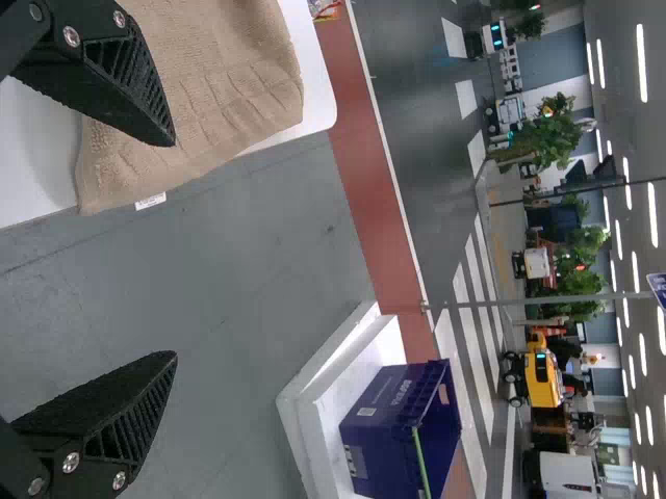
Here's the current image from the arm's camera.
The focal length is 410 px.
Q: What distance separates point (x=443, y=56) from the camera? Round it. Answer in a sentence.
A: The depth of point (x=443, y=56) is 552 centimeters.
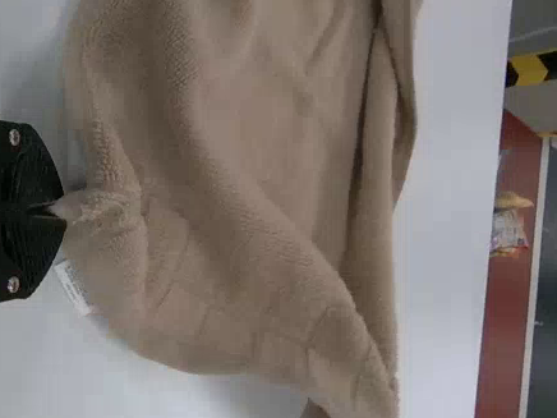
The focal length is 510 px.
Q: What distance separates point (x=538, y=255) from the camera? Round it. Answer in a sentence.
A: The depth of point (x=538, y=255) is 285 centimeters.
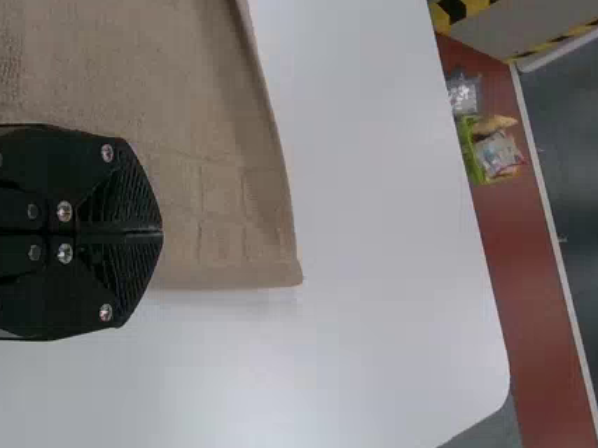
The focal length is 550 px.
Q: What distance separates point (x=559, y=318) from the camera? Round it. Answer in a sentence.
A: The depth of point (x=559, y=318) is 266 centimeters.
